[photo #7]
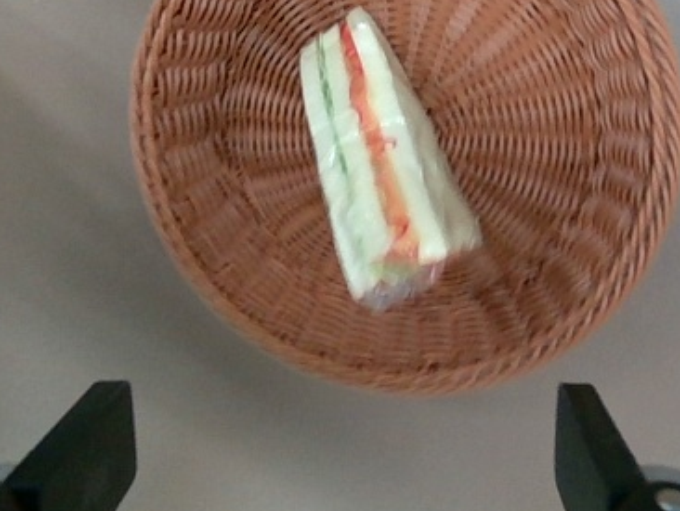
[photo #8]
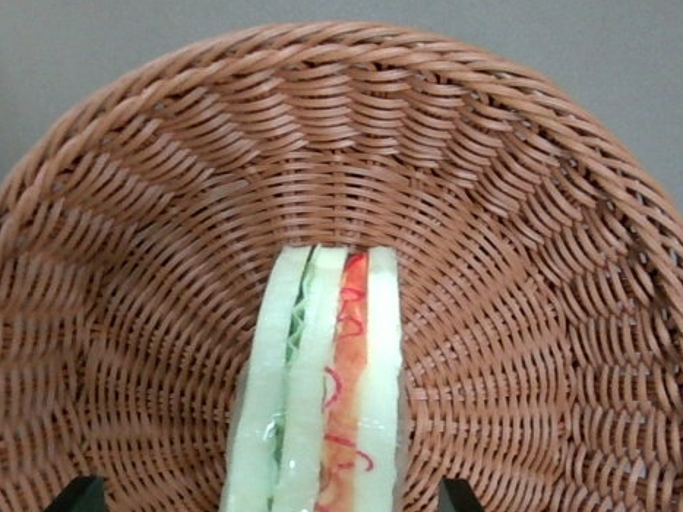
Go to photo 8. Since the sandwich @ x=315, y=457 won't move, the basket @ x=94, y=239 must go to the right in the image to meet it.
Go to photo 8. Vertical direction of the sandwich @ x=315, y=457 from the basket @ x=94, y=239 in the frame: down
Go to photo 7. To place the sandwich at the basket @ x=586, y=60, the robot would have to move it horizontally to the right in the image.
